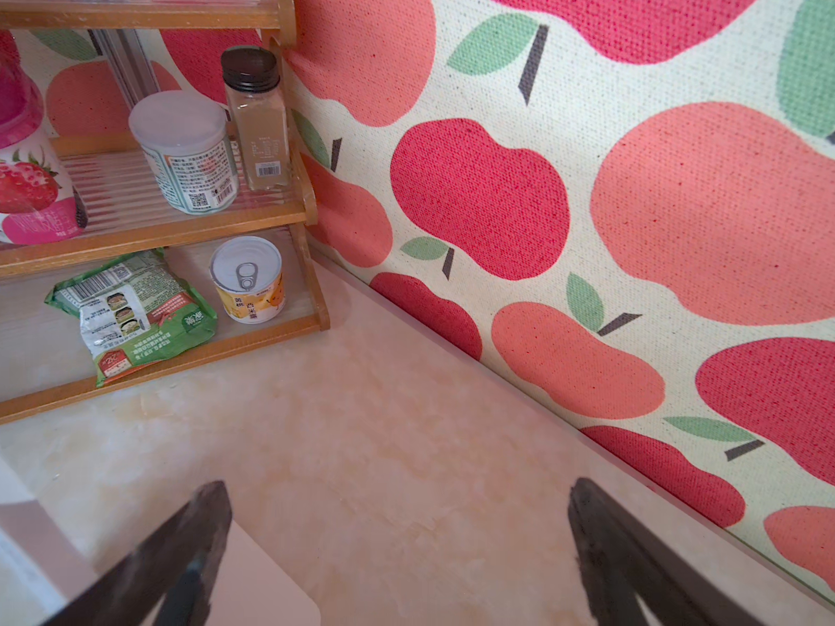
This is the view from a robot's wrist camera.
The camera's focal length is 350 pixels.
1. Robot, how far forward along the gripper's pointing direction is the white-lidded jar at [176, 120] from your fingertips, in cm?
24.7
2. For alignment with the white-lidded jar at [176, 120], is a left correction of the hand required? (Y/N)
Y
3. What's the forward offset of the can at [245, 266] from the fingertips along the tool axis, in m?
0.305
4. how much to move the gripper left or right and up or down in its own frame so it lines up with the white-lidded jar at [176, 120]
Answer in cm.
17.9 to the left, 8.4 up
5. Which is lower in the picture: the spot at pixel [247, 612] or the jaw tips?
the spot at pixel [247, 612]
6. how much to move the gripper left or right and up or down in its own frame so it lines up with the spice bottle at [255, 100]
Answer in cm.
11.7 to the left, 9.8 up
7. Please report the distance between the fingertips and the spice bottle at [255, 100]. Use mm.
301
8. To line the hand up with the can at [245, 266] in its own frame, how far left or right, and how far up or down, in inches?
6.8 to the left, 2.1 down
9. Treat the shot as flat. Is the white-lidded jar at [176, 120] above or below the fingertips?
above
